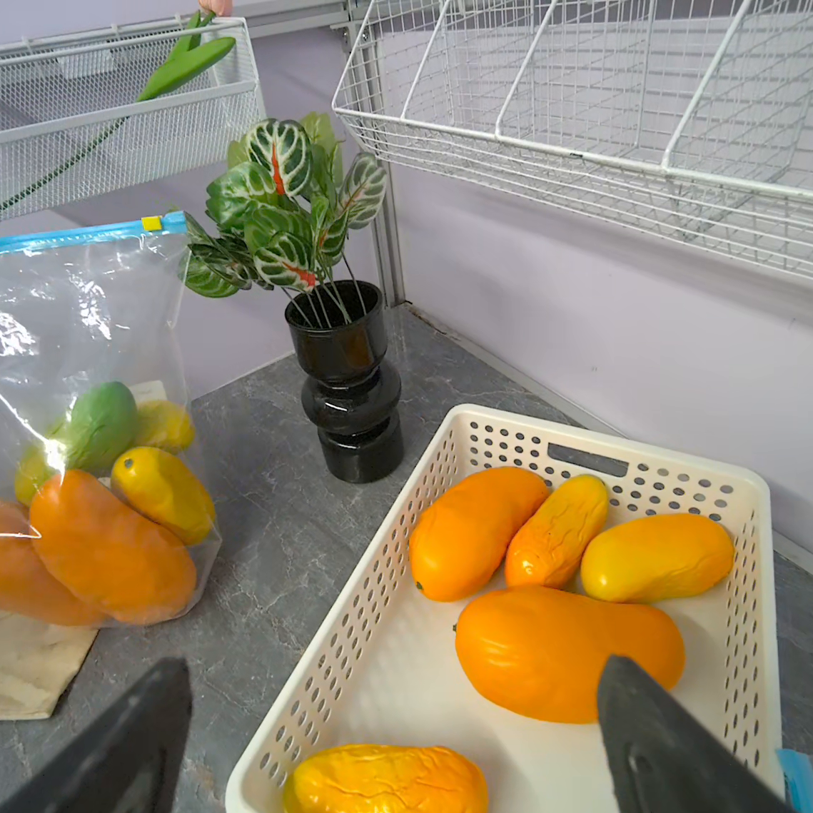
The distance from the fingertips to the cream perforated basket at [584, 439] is 353 mm.
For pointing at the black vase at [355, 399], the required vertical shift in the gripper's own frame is down.
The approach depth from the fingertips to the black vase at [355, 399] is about 359 mm.
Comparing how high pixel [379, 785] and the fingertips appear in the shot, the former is lower.
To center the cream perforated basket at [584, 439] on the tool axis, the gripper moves 163 mm to the right and 108 mm down.
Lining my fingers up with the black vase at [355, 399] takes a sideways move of 35 mm to the left.
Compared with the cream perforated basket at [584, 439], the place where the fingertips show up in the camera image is lower.
